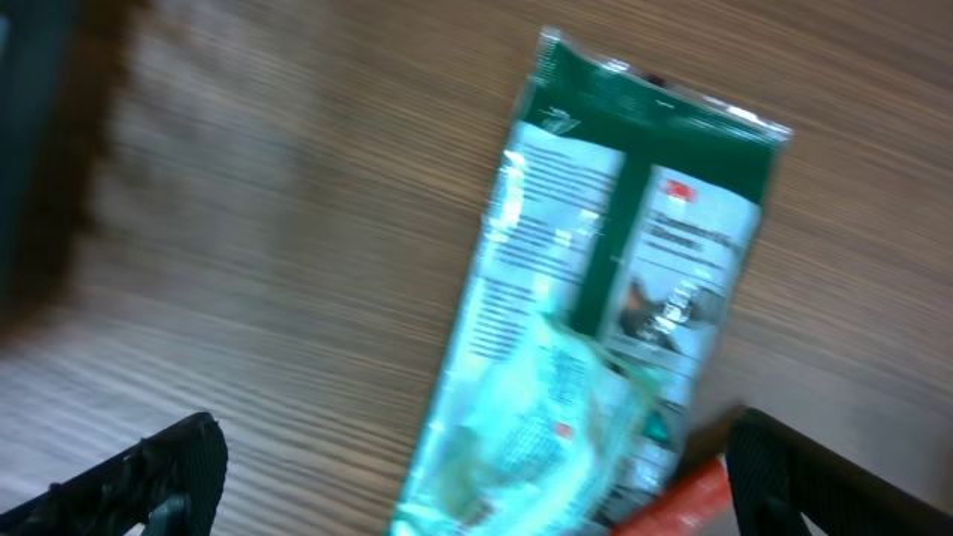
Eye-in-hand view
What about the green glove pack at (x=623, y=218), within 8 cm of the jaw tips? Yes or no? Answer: No.
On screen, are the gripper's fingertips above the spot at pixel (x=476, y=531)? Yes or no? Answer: Yes.
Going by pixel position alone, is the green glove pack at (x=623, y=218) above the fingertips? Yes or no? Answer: Yes.
